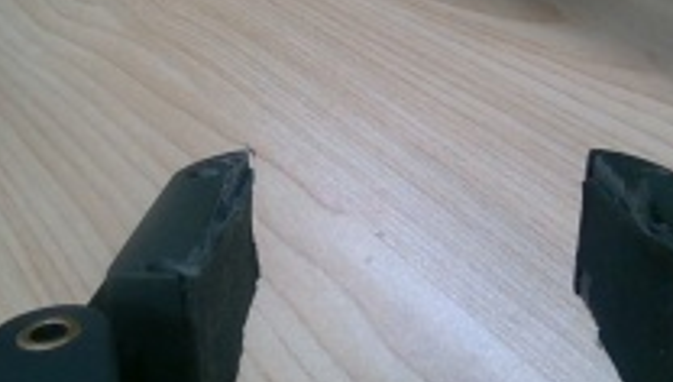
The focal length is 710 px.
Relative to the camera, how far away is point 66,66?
27.0cm

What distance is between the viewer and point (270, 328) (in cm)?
18.6

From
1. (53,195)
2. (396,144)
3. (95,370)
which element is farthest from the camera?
(53,195)

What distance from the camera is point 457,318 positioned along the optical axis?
174 mm

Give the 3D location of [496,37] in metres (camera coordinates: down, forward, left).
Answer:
(-0.049, 0.222, -0.051)

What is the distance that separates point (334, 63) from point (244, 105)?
3.3 centimetres

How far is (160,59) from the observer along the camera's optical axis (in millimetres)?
257

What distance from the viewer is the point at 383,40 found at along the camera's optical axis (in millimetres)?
234

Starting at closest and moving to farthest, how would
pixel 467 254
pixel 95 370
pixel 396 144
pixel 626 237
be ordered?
1. pixel 95 370
2. pixel 626 237
3. pixel 467 254
4. pixel 396 144

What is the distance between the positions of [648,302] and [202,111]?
17.9 centimetres

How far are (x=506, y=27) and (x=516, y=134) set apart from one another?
4.3cm

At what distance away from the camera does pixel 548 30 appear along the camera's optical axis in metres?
0.22

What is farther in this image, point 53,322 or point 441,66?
point 441,66

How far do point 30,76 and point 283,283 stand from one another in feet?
0.48

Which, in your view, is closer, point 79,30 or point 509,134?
point 509,134

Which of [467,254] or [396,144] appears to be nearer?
[467,254]

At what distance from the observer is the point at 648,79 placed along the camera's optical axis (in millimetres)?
198

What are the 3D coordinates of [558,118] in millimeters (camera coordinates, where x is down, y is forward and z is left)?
(-21, 199, -64)

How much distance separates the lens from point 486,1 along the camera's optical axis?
23.2cm

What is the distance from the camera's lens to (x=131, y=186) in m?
0.23

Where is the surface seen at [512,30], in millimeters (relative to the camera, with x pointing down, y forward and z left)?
(-51, 222, -57)

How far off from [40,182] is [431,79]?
0.439 feet
